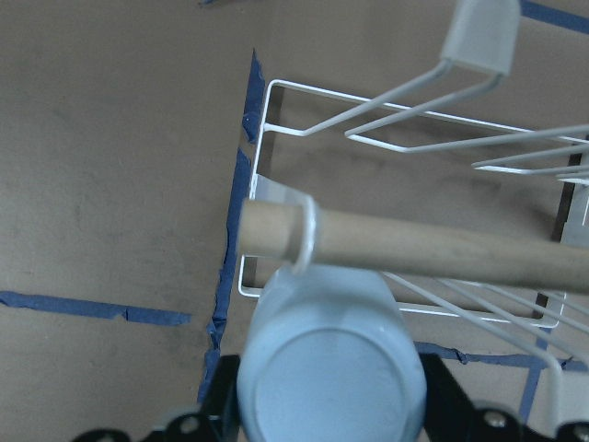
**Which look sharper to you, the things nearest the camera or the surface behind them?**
The surface behind them.

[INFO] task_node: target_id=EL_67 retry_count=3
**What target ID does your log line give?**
The target ID is EL_67.

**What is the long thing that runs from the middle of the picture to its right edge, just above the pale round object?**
It is a light brown wooden rod.

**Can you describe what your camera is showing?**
A pale, rounded object is close to the camera at the bottom, with a wooden rod and a white wire rack above a brownish-grey surface marked with strips of blue tape.

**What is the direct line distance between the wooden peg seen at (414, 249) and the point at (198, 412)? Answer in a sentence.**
distance from the wooden peg seen at (414, 249) to the point at (198, 412) is roughly 72 mm

